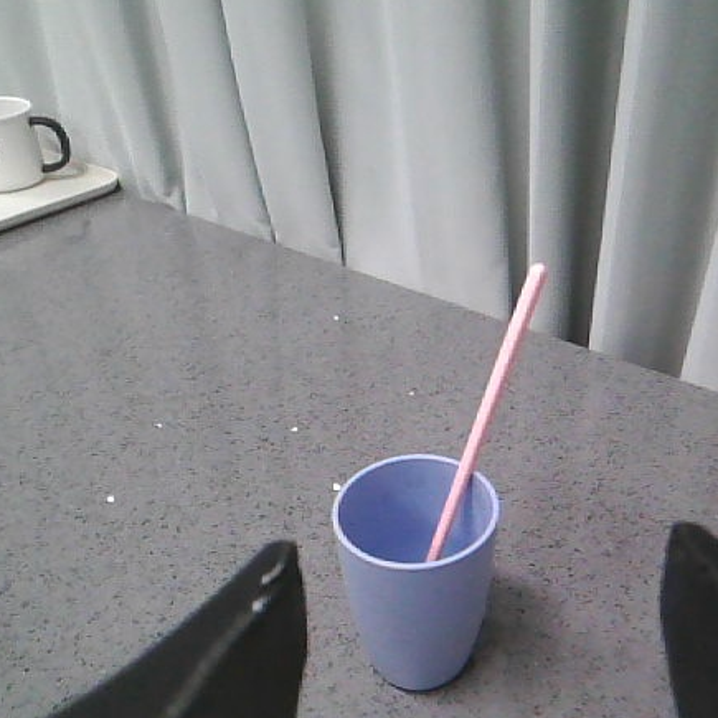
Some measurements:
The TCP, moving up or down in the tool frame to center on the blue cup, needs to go 162 millimetres down.
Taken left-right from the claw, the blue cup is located 31 millimetres left.
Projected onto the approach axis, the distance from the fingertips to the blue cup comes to 211 millimetres.
